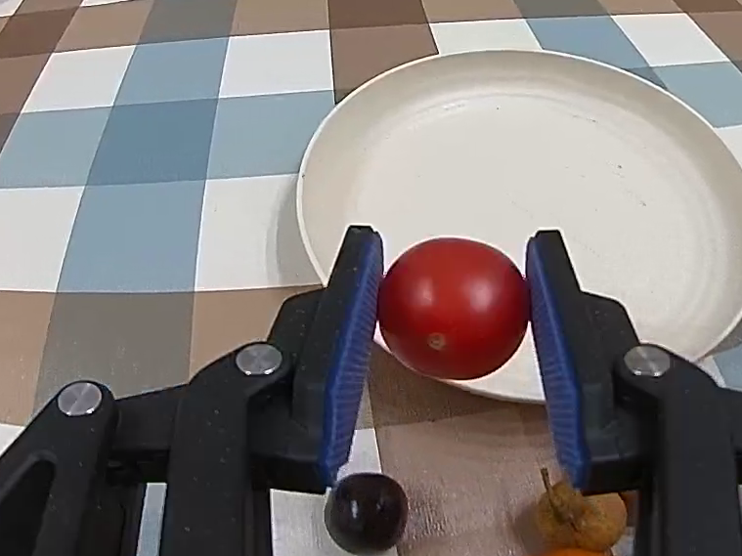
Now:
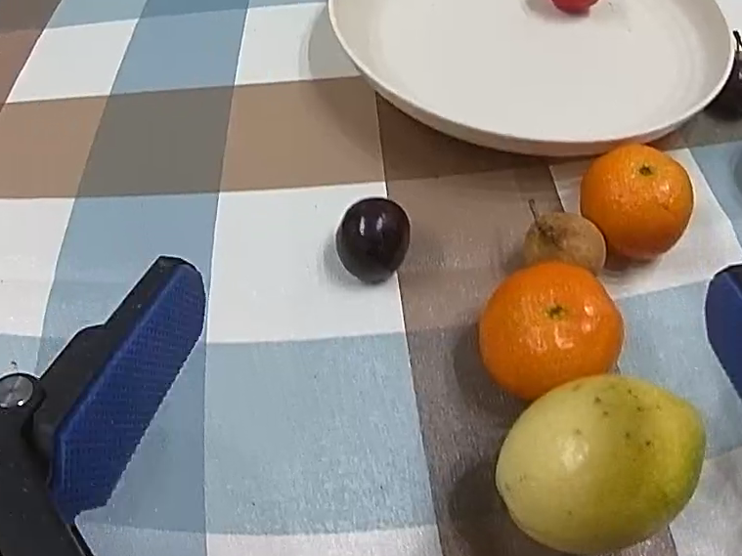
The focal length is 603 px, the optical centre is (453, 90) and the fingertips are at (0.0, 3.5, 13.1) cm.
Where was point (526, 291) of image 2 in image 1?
out of view
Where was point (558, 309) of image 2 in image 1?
out of view
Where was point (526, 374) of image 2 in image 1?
out of view
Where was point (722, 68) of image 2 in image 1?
out of view
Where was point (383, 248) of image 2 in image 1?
[379, 529]
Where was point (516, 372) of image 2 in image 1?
out of view
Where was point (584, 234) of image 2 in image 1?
[604, 512]
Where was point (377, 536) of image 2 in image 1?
out of view
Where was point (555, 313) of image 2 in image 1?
out of view
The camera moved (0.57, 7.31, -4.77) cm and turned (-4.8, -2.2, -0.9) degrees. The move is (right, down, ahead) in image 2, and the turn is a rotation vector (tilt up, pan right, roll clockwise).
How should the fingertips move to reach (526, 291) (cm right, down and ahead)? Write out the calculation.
In image 1: out of view, so can't triangulate
Depth by eye ≈ 18.7 cm
Right of the camera ≈ 2.4 cm
Down from the camera ≈ 6.6 cm
From the fingertips = (right, down, depth) - fingertips = (2.4, 6.6, 18.7) - (0.0, 3.5, 13.1) = (2.4, 3.1, 5.6) cm
If I closed now, would that point be between the fingertips? no
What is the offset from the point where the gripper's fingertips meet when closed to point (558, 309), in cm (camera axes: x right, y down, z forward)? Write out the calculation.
In image 1: out of view, so can't triangulate
Depth by eye ≈ 18.0 cm
Right of the camera ≈ 3.3 cm
Down from the camera ≈ 7.0 cm
From the fingertips = (right, down, depth) - fingertips = (3.3, 7.0, 18.0) - (0.0, 3.5, 13.1) = (3.3, 3.5, 4.9) cm
If I closed now, would that point be between the fingertips? no
